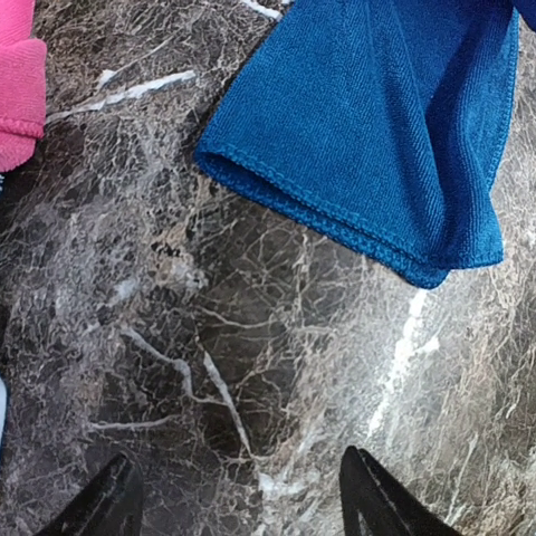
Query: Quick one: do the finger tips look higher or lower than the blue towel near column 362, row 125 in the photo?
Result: lower
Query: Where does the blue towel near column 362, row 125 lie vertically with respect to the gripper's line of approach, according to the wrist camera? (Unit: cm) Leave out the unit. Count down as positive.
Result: -8.2
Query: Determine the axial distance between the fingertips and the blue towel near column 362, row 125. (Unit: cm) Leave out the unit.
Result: 9.9
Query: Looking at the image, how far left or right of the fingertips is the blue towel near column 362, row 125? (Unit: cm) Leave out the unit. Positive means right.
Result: 5.2
